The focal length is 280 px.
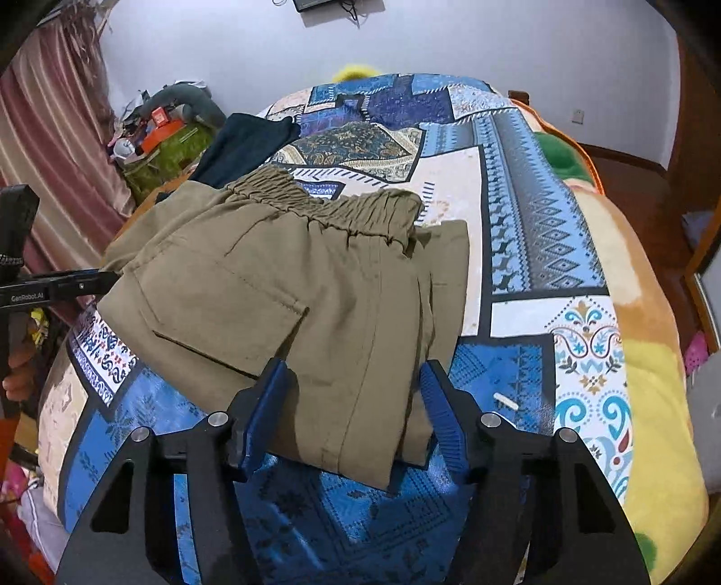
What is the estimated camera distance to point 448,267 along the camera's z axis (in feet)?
0.562

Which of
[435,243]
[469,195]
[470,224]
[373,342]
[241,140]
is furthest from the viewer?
[241,140]

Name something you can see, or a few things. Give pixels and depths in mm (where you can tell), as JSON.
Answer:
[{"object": "yellow blanket", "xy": [654, 383]}, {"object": "pants", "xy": [289, 288], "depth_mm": 143}]

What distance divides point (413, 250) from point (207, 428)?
157 millimetres

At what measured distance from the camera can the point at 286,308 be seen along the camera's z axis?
5.34 inches

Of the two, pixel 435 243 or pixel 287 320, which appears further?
pixel 435 243

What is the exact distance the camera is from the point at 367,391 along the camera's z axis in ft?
0.379

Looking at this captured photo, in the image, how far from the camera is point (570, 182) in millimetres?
208

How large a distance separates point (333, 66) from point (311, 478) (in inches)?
64.04

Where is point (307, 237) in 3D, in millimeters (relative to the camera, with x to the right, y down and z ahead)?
(-28, -37, 167)

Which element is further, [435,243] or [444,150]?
[444,150]

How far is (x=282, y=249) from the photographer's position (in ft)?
0.517

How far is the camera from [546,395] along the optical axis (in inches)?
3.93

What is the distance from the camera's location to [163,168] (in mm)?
1216

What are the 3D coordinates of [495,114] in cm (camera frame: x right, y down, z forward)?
(24.1, -30.7, 34.5)

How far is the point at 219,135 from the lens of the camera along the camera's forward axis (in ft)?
1.580

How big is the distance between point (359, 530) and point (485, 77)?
1.664 m

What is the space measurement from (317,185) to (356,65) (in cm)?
129.6
